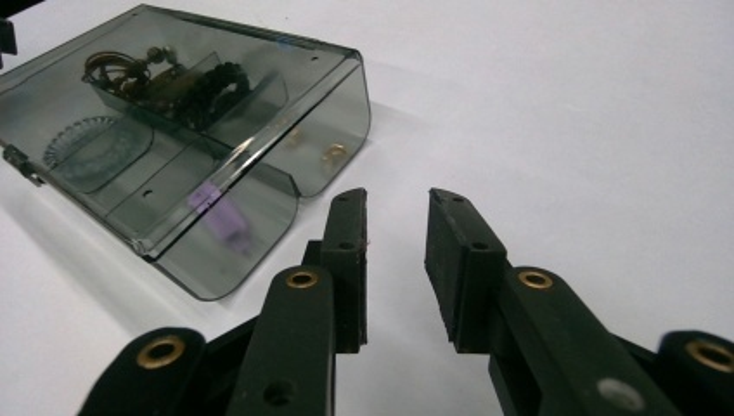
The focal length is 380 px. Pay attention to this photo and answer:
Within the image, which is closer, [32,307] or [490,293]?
[490,293]

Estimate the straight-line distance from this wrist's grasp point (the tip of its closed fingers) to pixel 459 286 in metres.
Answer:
0.037

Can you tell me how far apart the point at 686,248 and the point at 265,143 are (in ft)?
0.543

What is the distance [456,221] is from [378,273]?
77 mm

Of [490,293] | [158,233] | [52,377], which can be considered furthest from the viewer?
[52,377]

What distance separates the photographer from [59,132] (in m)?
0.236

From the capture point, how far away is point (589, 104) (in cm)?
19.7

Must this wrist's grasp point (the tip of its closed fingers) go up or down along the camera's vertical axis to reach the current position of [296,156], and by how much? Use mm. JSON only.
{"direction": "up", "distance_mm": 28}

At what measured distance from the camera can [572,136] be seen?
0.608 feet

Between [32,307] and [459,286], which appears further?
[32,307]

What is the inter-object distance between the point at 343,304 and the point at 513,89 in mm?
184

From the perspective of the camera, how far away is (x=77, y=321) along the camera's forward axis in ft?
0.538

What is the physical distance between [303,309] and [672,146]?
0.192 metres

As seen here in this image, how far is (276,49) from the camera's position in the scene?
20.2 centimetres

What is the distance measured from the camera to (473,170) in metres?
0.181

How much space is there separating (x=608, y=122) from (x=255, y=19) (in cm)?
27.8

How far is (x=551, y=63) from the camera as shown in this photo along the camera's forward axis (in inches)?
8.77

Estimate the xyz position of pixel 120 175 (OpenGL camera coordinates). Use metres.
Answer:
(-0.143, 0.018, -0.217)

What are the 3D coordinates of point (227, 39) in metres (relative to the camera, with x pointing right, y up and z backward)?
(-0.082, 0.100, -0.221)

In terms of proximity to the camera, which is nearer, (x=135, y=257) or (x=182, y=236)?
(x=182, y=236)

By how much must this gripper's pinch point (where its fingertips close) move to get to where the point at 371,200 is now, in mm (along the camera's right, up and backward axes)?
(-6, 10, -68)

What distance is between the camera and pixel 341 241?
0.258 feet

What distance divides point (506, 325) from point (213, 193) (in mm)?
104

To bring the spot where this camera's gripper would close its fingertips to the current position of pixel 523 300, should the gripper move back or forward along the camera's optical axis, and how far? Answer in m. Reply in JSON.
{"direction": "back", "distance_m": 0.048}

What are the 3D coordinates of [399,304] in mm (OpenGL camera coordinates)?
(13, -38, -147)

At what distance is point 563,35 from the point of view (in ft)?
0.781

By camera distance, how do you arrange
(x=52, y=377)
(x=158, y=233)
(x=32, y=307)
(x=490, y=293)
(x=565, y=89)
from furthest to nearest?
(x=565, y=89)
(x=32, y=307)
(x=52, y=377)
(x=158, y=233)
(x=490, y=293)
